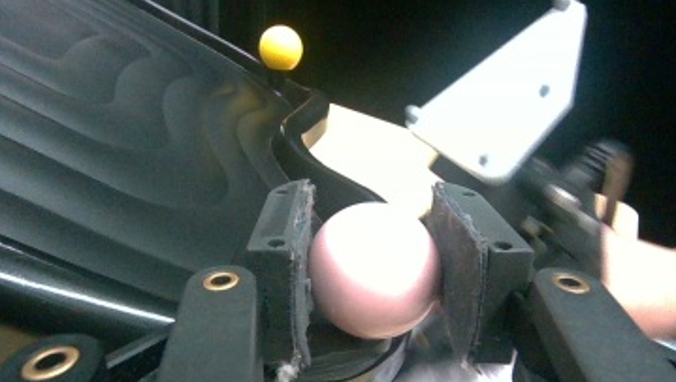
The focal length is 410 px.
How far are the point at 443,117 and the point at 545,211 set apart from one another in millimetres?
51

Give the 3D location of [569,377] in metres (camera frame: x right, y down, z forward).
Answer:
(0.029, 0.024, 0.051)

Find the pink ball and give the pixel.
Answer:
[371, 268]

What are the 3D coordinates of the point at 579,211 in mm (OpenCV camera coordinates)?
(76, 7, 130)

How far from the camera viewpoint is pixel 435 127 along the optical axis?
0.155 m

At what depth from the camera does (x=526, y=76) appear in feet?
0.479

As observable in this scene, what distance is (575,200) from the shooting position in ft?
0.416

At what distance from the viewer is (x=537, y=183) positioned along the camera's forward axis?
13.2 centimetres

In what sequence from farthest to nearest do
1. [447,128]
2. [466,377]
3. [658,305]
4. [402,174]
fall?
[402,174] → [466,377] → [658,305] → [447,128]

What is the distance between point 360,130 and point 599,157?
42.3 centimetres

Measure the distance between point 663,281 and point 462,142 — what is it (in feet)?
0.423

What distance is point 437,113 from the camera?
161mm

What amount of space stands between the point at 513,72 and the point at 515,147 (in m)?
0.040

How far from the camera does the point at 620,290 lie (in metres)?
0.180

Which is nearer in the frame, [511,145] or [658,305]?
[511,145]

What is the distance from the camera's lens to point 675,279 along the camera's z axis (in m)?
0.194

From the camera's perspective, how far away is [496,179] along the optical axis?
128 millimetres
